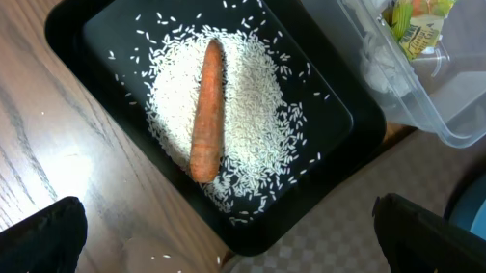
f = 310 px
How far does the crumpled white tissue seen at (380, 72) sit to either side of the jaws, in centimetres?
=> About 13.6cm right.
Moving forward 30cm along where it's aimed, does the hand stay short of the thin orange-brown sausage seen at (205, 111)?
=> Nope.
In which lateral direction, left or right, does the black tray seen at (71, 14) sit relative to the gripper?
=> Should be left.
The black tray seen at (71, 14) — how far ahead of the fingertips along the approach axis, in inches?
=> Around 7.8in forward.
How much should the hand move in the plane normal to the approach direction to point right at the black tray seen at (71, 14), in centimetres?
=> It's 13.1cm left and 2.2cm up.
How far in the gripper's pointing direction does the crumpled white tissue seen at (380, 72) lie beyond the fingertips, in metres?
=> About 0.190m along the axis.
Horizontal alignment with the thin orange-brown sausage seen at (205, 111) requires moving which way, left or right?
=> I'm going with left.
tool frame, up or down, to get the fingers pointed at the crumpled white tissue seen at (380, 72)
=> Move down.
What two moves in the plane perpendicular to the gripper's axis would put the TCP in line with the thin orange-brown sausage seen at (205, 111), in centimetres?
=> Shift 1.9cm left and 5.9cm down.
